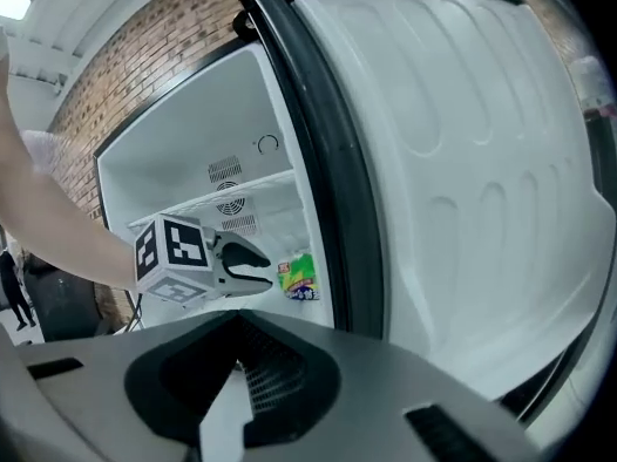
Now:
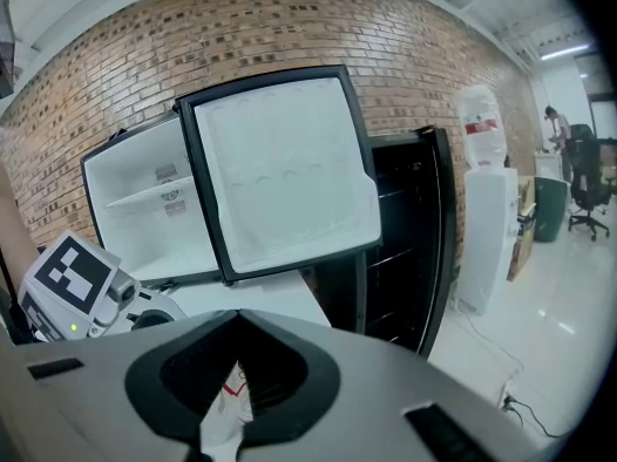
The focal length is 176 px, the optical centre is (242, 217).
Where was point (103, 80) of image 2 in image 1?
[143, 67]
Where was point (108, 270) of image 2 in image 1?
moved
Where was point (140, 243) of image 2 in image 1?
hidden
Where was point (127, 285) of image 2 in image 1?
moved
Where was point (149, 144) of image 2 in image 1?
[193, 120]
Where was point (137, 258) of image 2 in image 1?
hidden
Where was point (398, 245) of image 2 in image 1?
out of view
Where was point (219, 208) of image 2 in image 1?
[393, 274]
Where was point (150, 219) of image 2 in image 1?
hidden
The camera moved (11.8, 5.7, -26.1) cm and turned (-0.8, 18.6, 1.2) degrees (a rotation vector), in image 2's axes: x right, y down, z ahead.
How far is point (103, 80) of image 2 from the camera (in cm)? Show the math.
Match in image 1: (143, 67)
Lens distortion: too large to triangulate
Depth by eye: about 70.2 cm
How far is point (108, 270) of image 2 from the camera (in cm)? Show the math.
Match in image 1: it moved, so can't triangulate
Depth by eye: about 13.6 cm
